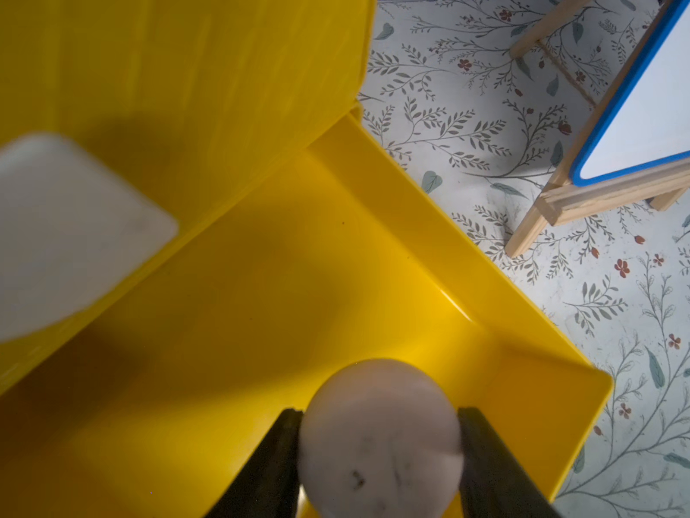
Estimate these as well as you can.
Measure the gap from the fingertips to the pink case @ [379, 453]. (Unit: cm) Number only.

2.5

